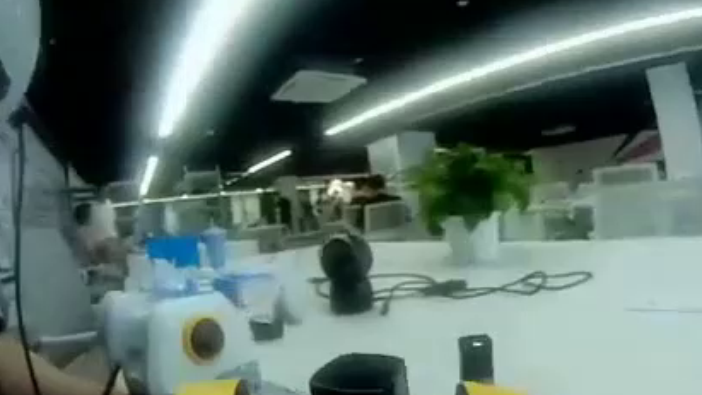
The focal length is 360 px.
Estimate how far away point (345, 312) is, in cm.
61.0
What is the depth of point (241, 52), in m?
3.113
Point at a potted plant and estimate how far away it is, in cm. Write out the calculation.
Pixel: (465, 185)
Endpoints: (419, 171), (498, 218)
Size in pixels = √((498 − 419)² + (218 − 171)²) = 92 px
Physical size ≈ 23.2 cm
Depth = focal length × physical size ÷ size in pixels = 360 × 23.2 ÷ 92 = 90.8 cm
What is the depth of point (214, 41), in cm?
274.7
